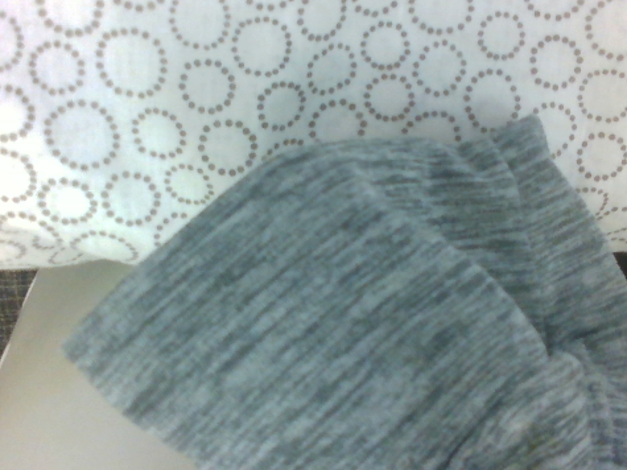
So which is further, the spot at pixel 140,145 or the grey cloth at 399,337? the spot at pixel 140,145
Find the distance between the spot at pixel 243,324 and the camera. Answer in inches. 5.8 inches
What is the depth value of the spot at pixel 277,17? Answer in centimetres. 17.2 centimetres
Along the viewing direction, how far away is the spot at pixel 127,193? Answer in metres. 0.183 metres
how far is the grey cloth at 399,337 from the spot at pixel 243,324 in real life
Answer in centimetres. 2.9 centimetres
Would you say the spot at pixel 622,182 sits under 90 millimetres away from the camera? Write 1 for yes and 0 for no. 0
